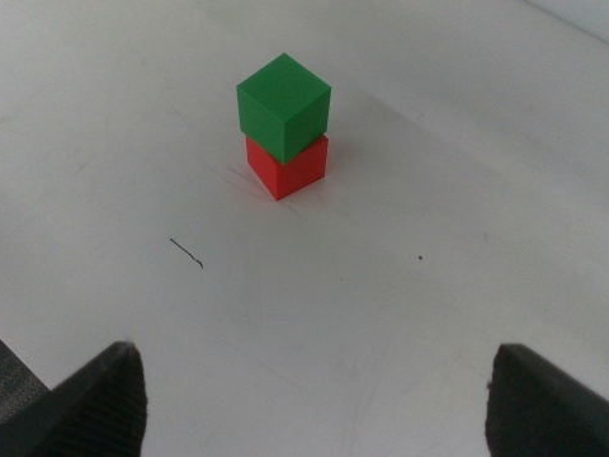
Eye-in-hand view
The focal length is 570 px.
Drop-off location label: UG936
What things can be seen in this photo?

A green cube, a red cube, a pale surface with a few dark marks, and two black gripper fingers are in view.

Could you check which is nearer to the camera, the spot at x=131, y=144 or the spot at x=282, y=376?

The spot at x=282, y=376, I think.

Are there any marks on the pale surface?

Yes, a few dark ones.

what is distance of the red cube seen at x=291, y=172 to the camera
Give it in centimetres.

The camera is 45.8 cm from the red cube seen at x=291, y=172.

Now determine: the spot at x=12, y=288 or the spot at x=211, y=117, which is farther from the camera?

The farther one is the spot at x=211, y=117.

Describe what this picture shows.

The picture looks down at two coloured cubes, one on top of the other, on a pale scuffed surface, with dark gripper fingers at the lower corners.

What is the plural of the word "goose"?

Geese.

From where this photo was taken, how far away is the spot at x=412, y=257 (centimetres)?

Maybe 46.1 cm.

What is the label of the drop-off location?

The drop-off location label is UG936.

